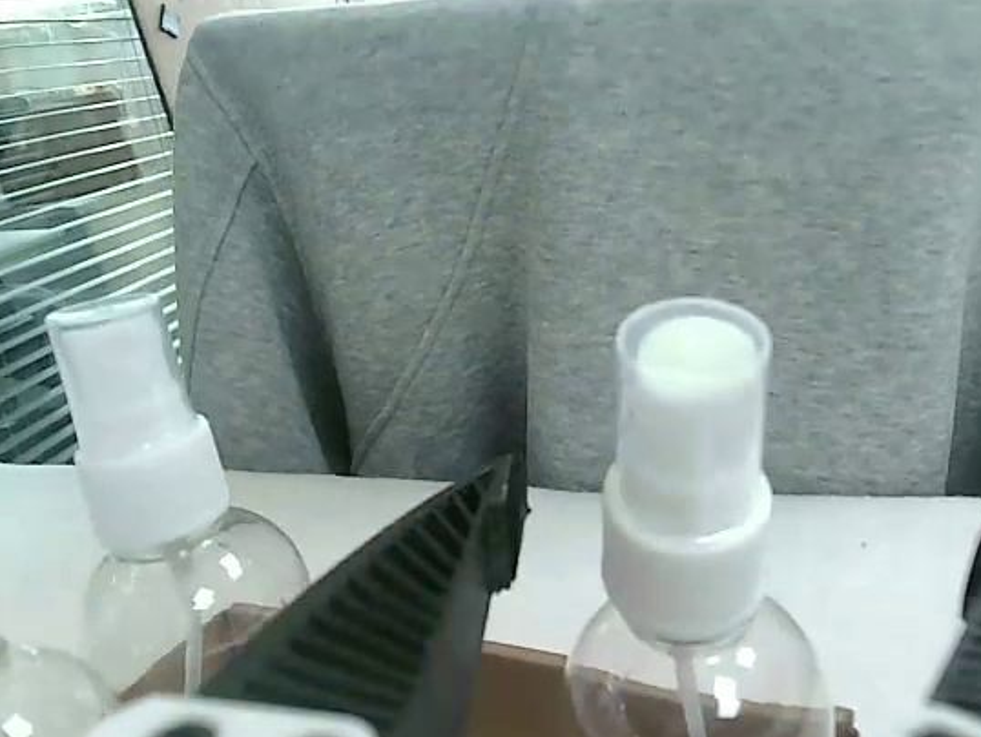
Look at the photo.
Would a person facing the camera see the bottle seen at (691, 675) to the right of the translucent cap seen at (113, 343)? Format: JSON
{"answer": "no"}
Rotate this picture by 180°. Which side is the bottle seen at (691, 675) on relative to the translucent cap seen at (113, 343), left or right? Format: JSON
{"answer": "left"}
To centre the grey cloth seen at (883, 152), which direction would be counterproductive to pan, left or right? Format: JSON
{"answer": "left"}
